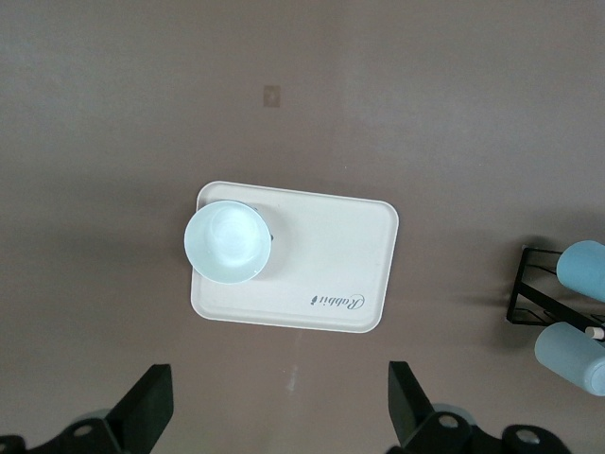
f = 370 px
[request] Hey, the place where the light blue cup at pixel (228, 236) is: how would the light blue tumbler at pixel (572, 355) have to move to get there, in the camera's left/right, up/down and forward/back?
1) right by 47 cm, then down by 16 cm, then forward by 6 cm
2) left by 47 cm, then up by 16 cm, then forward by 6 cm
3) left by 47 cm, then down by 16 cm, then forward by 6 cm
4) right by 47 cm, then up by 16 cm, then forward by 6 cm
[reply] 2)
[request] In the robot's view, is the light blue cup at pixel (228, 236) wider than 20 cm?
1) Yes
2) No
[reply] 2)
